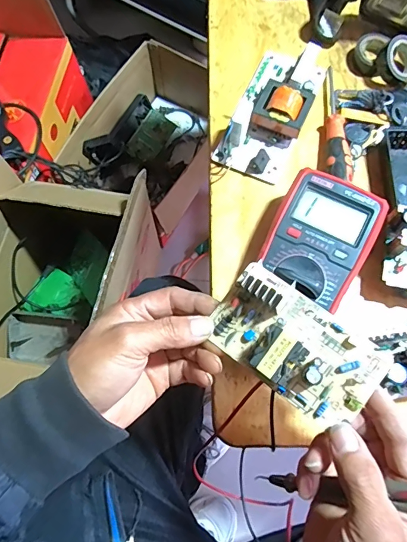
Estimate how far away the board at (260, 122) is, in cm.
46.3
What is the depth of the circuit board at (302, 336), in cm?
30.0
